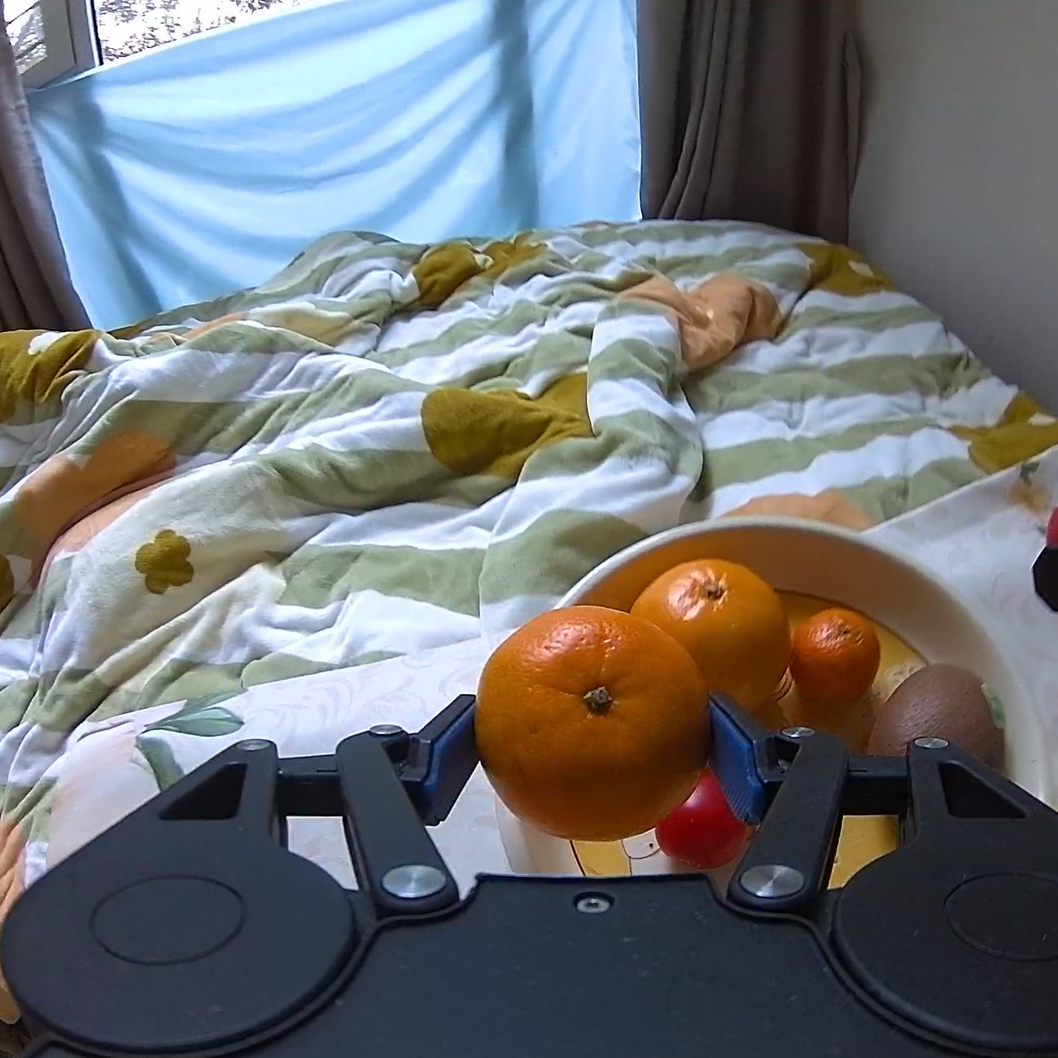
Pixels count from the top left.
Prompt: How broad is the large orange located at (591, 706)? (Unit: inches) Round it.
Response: ~2 in

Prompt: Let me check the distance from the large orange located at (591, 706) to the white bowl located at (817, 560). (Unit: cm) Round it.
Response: ~15 cm

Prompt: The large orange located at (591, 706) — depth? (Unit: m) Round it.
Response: ~0.12 m

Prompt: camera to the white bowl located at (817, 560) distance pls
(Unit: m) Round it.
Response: ~0.24 m

